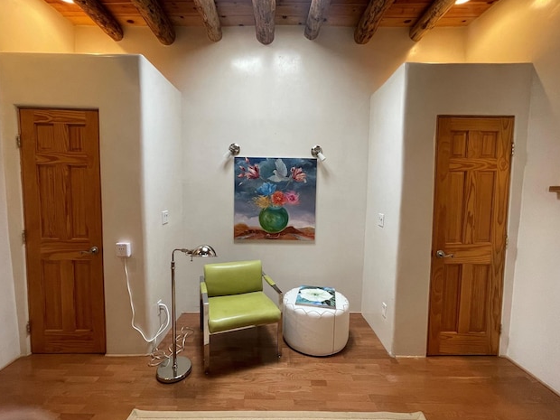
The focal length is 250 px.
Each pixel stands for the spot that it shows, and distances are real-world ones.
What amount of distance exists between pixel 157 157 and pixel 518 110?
131 inches

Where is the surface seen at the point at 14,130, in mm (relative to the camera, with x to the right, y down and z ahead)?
(-2275, -680, 2134)

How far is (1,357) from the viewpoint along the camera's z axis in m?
2.14

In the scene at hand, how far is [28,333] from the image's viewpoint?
7.56ft

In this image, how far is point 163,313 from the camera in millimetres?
2612

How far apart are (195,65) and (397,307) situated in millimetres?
3425

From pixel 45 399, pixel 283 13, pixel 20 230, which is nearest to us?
pixel 45 399

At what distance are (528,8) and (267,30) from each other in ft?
7.81

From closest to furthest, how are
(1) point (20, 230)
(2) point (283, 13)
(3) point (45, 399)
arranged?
(3) point (45, 399) < (1) point (20, 230) < (2) point (283, 13)

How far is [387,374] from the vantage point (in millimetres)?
2157

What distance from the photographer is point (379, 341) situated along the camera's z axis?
2.60 metres

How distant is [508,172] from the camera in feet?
7.40

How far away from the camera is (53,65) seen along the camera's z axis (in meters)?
2.11

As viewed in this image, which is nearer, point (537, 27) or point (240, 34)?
point (537, 27)

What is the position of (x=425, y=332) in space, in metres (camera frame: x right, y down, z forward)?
(1.37, 1.16, 2.36)

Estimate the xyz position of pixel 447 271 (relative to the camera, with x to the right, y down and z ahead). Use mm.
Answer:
(1567, 574, 2341)

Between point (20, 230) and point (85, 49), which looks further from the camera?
point (85, 49)

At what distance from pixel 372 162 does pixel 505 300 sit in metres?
1.84

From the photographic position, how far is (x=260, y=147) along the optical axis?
3.01 m

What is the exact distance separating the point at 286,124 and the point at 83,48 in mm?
2629

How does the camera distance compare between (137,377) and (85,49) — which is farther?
(85,49)

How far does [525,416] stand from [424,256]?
122 cm

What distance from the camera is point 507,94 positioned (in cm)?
220
